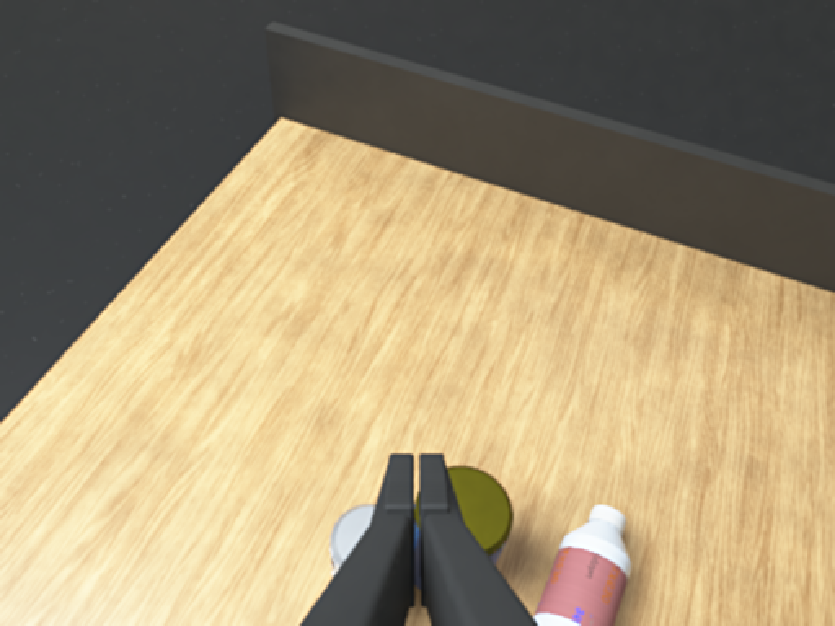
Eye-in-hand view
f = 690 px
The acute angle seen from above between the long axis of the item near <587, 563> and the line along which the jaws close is 63°.
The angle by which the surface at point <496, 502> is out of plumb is 89°.
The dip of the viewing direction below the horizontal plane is 51°.
